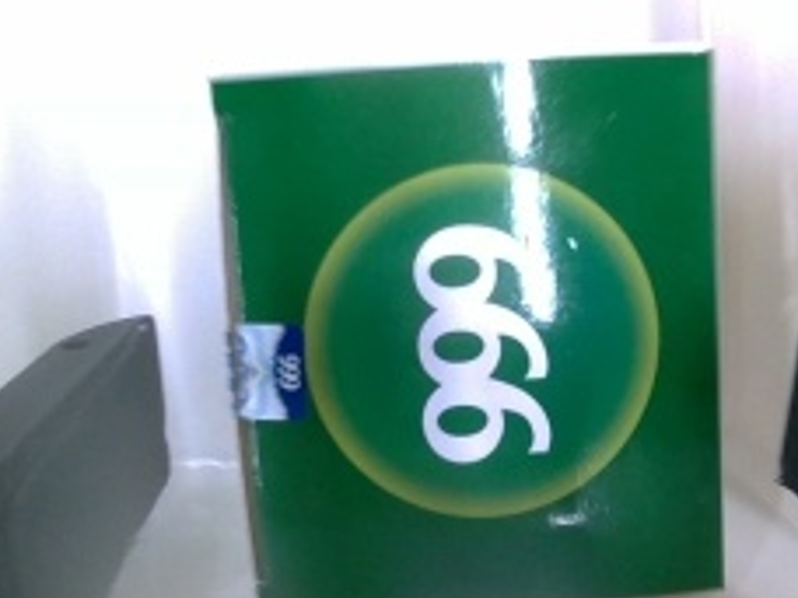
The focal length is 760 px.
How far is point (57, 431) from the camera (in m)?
0.071
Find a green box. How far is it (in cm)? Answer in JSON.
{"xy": [474, 197], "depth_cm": 11.6}
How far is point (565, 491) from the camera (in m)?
0.121
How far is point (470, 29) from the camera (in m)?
0.241
